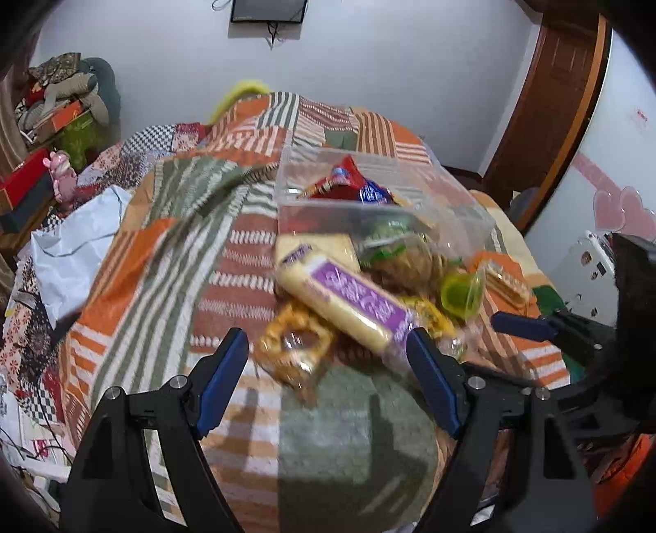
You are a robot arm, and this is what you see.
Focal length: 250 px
Guess how far the point at (242,71) is from the lens. Approximately 108.1 centimeters.
does the camera sit more than 50 centimeters from the point at (174,136)
Yes or no? Yes.
How far do you reckon the point at (242,71) is from the point at (299,187)? Approximately 130.5 centimeters.
how far away is the point at (174,136) from the point at (142,222) Approximately 67.7 centimeters.
Of the point at (299,187) and the point at (235,401), which sits deeper in the scene? The point at (299,187).
How far back is the point at (142,222) relative to the point at (525,332), as seen by the camera? Approximately 15.6 centimeters.
Could you tell me how far apart the point at (302,215) and the point at (235,401) really are? Approximately 17.0 centimeters.
Along the viewing direction, how far away is the point at (302,215)? Approximately 23.3 centimeters.
